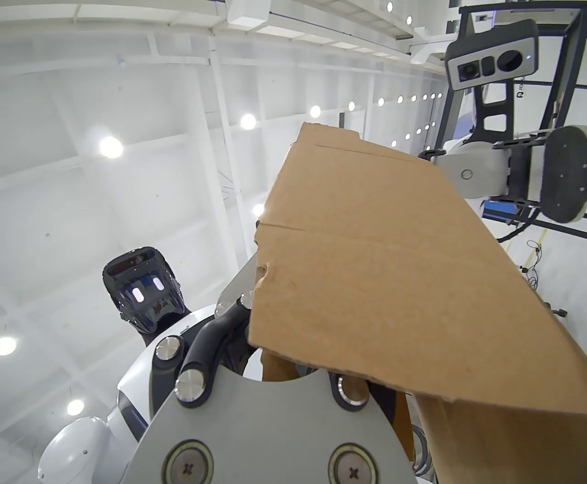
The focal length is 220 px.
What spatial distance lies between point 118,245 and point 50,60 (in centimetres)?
219.1

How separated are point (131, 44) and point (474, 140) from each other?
3658 mm

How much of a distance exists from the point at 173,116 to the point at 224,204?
4.402 ft

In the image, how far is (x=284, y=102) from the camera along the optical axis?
367.5cm

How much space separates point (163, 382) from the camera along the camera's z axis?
68 mm

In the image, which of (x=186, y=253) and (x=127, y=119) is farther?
(x=186, y=253)

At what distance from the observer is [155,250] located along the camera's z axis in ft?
1.801

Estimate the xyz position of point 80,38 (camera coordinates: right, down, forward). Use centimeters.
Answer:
(-212.6, -218.6, 219.0)

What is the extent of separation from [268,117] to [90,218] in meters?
2.921

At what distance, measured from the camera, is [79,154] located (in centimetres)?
247.4

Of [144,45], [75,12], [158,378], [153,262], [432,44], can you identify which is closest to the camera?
[158,378]

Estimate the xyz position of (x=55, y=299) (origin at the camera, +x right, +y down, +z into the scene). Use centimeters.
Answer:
(-275.9, 77.7, 269.5)

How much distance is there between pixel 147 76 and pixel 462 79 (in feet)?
11.574

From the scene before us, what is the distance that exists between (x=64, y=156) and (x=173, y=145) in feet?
3.831

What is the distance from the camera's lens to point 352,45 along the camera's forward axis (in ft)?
11.542

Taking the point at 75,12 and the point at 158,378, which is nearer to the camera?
the point at 158,378

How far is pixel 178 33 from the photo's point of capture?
2.660 meters

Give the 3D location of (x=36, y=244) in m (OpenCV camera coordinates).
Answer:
(-2.762, 0.082, 2.470)

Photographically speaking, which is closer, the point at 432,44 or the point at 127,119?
the point at 127,119

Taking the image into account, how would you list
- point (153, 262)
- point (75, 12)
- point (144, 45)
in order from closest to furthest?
point (153, 262), point (75, 12), point (144, 45)

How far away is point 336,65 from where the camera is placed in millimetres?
3913

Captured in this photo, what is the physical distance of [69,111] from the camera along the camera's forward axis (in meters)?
2.325

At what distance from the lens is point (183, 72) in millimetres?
2776
